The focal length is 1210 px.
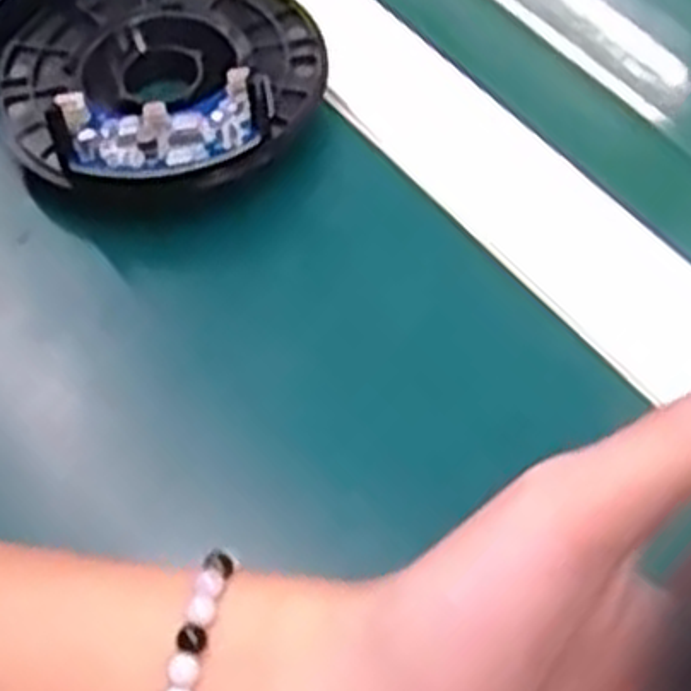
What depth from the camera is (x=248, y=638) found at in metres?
0.22

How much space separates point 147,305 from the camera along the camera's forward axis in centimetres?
35.5

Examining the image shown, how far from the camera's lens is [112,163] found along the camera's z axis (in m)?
0.34

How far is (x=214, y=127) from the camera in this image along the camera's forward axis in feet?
1.14

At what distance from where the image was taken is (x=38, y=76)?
37.8 centimetres

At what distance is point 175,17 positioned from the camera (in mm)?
389
